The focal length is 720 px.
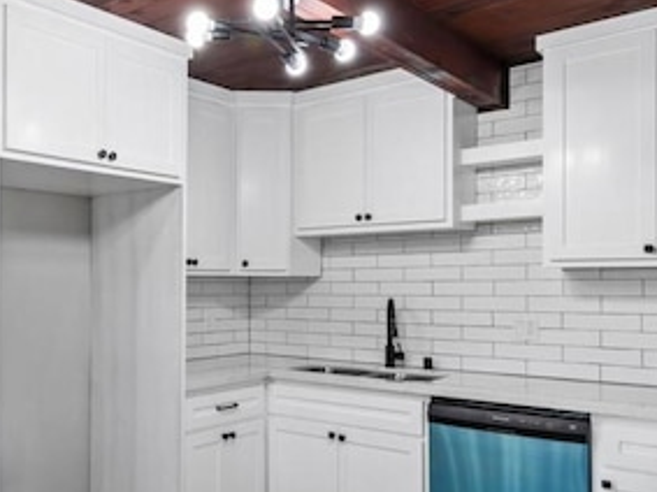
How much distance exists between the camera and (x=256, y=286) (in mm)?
4597

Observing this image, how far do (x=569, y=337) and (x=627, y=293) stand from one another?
0.32 metres

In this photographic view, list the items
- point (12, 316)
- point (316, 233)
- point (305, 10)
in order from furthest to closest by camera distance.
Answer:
1. point (316, 233)
2. point (12, 316)
3. point (305, 10)

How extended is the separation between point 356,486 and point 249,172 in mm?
1782

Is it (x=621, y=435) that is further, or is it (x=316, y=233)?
(x=316, y=233)

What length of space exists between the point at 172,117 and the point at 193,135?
0.65 meters

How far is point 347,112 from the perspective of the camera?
4.04 meters

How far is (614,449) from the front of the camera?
3.05m

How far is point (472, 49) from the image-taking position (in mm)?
3563

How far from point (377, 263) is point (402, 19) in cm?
160

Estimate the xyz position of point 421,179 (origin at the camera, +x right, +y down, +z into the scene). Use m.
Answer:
(0.43, -0.33, 3.82)

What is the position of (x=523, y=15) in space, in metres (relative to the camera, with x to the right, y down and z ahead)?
(0.76, -0.95, 3.24)

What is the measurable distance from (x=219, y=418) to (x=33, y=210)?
138 centimetres

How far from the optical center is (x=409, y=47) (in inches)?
119

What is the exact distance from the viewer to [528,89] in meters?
3.88

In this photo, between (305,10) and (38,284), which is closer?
(305,10)

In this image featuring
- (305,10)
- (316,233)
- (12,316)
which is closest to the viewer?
(305,10)

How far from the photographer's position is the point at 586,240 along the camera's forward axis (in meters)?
3.42

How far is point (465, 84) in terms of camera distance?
139 inches

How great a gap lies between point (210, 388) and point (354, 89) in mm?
1774

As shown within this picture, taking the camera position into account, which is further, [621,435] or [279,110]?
[279,110]

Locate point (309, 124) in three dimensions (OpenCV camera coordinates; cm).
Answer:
(-13, -68, 416)

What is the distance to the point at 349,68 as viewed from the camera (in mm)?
3887
